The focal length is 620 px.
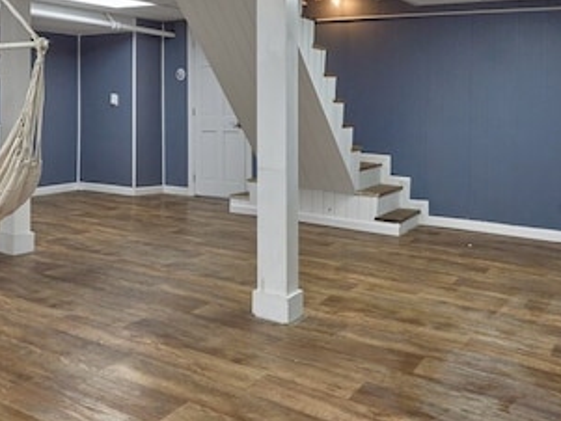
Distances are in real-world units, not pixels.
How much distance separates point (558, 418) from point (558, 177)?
3687 mm

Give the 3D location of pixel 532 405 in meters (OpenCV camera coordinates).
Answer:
(1.08, 0.83, 2.82)

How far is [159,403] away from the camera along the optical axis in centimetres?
271

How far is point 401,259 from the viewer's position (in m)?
5.20

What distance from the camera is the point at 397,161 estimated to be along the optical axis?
6.73 meters

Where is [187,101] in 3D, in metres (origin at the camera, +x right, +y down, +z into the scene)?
(-1.28, -1.50, 8.31)

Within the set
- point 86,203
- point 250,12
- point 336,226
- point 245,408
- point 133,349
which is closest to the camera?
point 245,408

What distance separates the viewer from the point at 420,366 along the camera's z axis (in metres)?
3.18

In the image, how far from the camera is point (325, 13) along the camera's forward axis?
686cm

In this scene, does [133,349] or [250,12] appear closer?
[133,349]

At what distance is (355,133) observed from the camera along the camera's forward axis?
6.93 meters

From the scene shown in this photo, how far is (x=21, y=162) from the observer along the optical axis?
378 cm

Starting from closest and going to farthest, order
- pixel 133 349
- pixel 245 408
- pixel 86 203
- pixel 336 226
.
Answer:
1. pixel 245 408
2. pixel 133 349
3. pixel 336 226
4. pixel 86 203

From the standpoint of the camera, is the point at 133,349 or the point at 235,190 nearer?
the point at 133,349

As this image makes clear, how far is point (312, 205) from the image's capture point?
665 cm

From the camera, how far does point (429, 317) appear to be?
12.7 feet

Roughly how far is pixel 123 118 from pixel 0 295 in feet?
15.1

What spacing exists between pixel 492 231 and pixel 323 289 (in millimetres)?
2625

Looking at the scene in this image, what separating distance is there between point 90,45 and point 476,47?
5202 millimetres

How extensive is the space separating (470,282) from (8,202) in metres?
3.25

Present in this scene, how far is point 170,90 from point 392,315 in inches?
218

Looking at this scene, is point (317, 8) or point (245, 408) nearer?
point (245, 408)

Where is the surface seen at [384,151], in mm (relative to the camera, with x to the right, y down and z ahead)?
(1127, -659, 6789)
